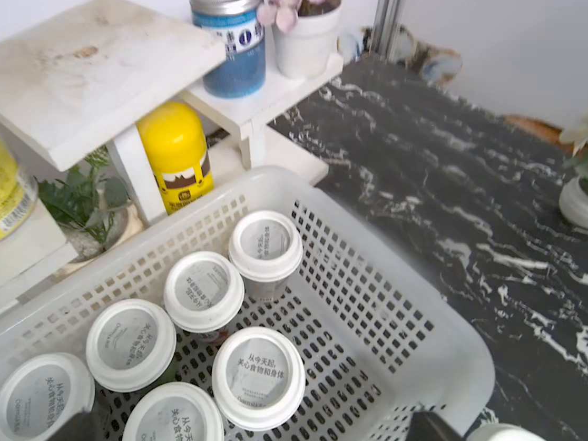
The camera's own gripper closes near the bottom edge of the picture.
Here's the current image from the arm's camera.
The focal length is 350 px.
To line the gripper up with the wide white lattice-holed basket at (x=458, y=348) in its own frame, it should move 14.7cm to the right and 10.0cm down.
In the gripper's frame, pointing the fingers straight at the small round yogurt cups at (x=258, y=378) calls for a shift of 0.2cm to the right and 12.7cm down.
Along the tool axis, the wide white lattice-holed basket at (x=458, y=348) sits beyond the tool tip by 13.1cm.
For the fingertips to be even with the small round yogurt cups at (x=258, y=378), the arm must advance 13.0cm.
